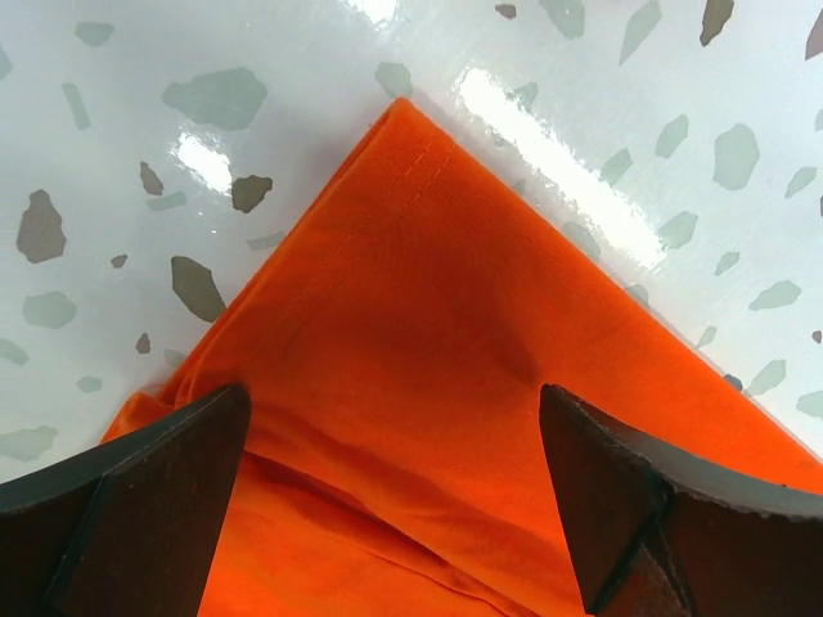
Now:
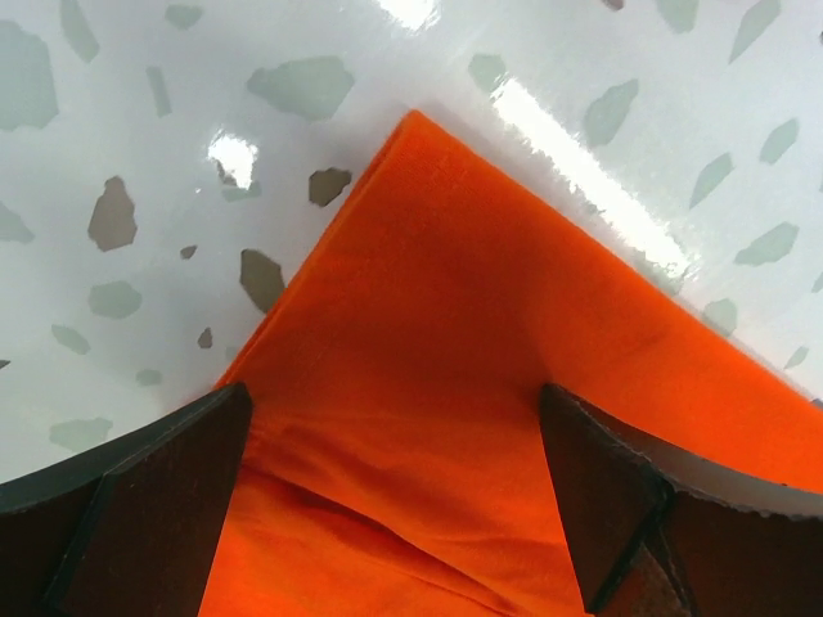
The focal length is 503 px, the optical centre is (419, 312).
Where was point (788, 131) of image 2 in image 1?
[680, 126]
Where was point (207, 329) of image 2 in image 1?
[144, 335]
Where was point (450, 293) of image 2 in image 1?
[375, 290]
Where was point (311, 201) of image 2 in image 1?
[235, 208]
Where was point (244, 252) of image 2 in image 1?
[175, 259]
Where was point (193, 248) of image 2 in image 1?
[124, 257]
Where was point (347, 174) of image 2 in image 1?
[268, 180]
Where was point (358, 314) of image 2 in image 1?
[288, 314]
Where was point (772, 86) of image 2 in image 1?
[661, 85]
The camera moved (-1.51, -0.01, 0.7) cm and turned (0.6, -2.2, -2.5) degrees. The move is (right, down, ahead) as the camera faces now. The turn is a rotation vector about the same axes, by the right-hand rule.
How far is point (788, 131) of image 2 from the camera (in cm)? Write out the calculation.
Match in image 1: (680, 126)
Lens distortion: small
With the camera's turn undone = (680, 126) rotated by (-0.6, 2.2, 2.5) degrees = (712, 140)
Parallax in x = 712 - 788 = -76 px
Pixels from centre = 712 - 419 = 293 px
Depth = (focal length * move right - pixels from centre * move ahead) / parallax = (503 * (-1.51) - 293 * 0.7) / (-76) = (-759.53 - 205.1) / (-76) = -964.63 / (-76) = 12.7 cm
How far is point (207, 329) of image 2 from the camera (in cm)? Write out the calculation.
Match in image 1: (144, 335)
Lens distortion: small
With the camera's turn undone = (144, 335) rotated by (-0.6, 2.2, 2.5) degrees = (168, 328)
Parallax in x = 168 - 207 = -39 px
Pixels from centre = 168 - 419 = -251 px
Depth = (focal length * move right - pixels from centre * move ahead) / parallax = (503 * (-1.51) - (-251) * 0.7) / (-39) = (-759.53 - (-175.7)) / (-39) = -583.83 / (-39) = 15.0 cm
